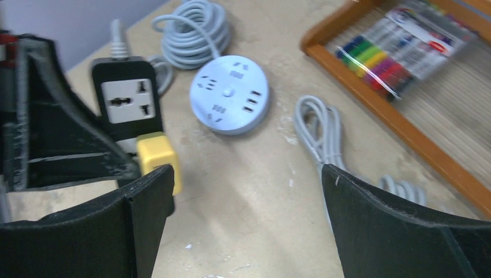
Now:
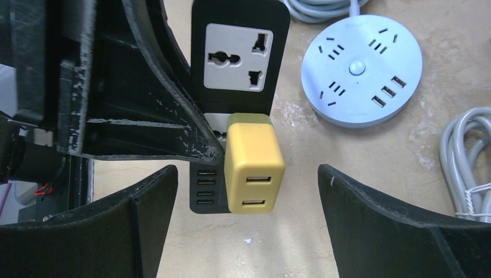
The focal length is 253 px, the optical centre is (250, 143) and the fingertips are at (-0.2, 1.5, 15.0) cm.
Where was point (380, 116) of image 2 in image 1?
[252, 118]
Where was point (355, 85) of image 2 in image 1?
[230, 103]
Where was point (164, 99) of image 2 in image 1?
[84, 136]
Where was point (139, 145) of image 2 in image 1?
[71, 176]
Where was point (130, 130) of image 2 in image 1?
[62, 165]
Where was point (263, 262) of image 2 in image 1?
[205, 258]
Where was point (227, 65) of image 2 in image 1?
[123, 105]
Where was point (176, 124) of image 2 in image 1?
[97, 153]
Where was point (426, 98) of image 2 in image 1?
[280, 100]
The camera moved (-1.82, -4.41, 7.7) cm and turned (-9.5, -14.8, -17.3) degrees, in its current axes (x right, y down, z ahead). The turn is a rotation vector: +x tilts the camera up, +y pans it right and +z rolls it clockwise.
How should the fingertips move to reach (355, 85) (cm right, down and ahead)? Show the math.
Match in image 1: (230, 103)
Lens distortion: small
Corrected for the turn = (230, 103) rotated by (9.5, 14.8, 17.3) degrees = (316, 63)
Parallax in x = 316 - 355 = -39 px
Pixels from centre = 316 - 250 = 66 px
Depth = (focal length · move right - pixels from centre · move ahead) / parallax = (253 · (-1.82) - 66 · 7.7) / (-39) = (-460.46 - 508.2) / (-39) = -968.66 / (-39) = 24.8 cm
Right of the camera = (x - centre x) · depth / focal length = (355 - 250) · 24.8 / 253 = 10.3 cm
Down from the camera = (y - centre y) · depth / focal length = (85 - 143) · 24.8 / 253 = -5.7 cm
From the fingertips = (right, down, depth) - fingertips = (10.3, -5.7, 24.8) - (-0.2, 1.5, 15.0) = (10.5, -7.2, 9.8) cm
Would closing now pinch that exact spot? no
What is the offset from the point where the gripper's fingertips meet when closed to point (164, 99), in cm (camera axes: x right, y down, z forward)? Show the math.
Match in image 1: (84, 136)
Lens distortion: small
Corrected for the turn = (84, 136) rotated by (9.5, 14.8, 17.3) degrees = (176, 61)
Parallax in y = 61 - 99 = -38 px
Pixels from centre = 61 - 143 = -82 px
Depth = (focal length · move down - pixels from centre · move ahead) / parallax = (253 · (-4.41) - (-82) · 7.7) / (-38) = (-1115.73 - (-631.4)) / (-38) = -484.33 / (-38) = 12.7 cm
Right of the camera = (x - centre x) · depth / focal length = (164 - 250) · 12.7 / 253 = -4.3 cm
Down from the camera = (y - centre y) · depth / focal length = (99 - 143) · 12.7 / 253 = -2.2 cm
From the fingertips = (right, down, depth) - fingertips = (-4.3, -2.2, 12.7) - (-0.2, 1.5, 15.0) = (-4.1, -3.7, -2.3) cm
Would closing now pinch that exact spot? no
